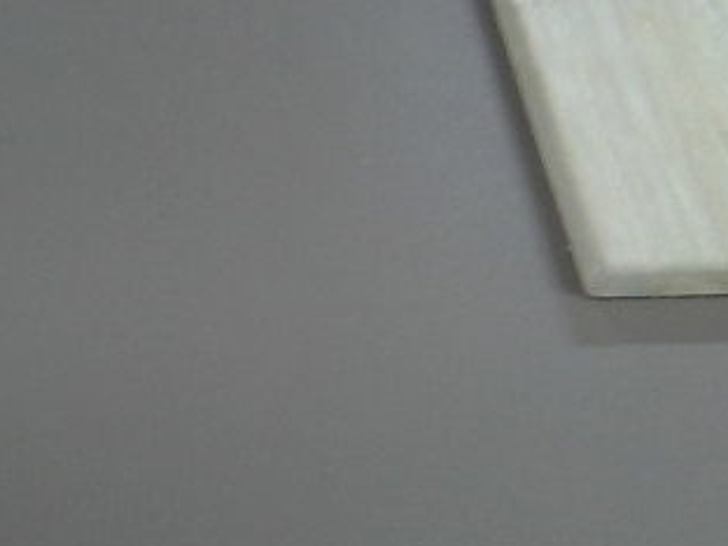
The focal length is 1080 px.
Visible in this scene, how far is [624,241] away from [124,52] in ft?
0.76

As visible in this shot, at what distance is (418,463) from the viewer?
372mm

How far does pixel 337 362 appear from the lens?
392 millimetres

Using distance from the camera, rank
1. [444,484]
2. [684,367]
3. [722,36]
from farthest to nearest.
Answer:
1. [722,36]
2. [684,367]
3. [444,484]

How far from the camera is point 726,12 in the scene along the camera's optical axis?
536mm

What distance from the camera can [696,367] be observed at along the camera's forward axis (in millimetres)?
418

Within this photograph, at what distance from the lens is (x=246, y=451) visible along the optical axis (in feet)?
1.19

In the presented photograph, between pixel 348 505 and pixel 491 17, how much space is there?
271mm

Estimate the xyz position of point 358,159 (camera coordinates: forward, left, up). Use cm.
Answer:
(45.7, 0.3, 4.7)

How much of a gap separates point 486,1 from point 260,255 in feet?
0.65

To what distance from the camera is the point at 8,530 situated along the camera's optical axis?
0.33 meters

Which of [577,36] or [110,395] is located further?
[577,36]

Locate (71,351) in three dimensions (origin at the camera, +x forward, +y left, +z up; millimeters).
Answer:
(378, 105, -28)

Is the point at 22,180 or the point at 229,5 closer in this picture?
the point at 22,180

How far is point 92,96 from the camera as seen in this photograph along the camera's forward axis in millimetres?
461

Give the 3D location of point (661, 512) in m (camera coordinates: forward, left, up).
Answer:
(0.375, -0.101, -0.082)

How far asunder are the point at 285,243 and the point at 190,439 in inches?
3.80

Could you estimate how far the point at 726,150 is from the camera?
47.3 cm

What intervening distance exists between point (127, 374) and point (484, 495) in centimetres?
13.1

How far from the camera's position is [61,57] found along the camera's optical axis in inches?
18.67

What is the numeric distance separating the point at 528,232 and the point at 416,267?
51 mm

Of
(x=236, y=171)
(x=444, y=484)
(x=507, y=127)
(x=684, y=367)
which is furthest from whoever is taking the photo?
(x=507, y=127)

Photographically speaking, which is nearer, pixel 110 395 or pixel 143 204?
pixel 110 395
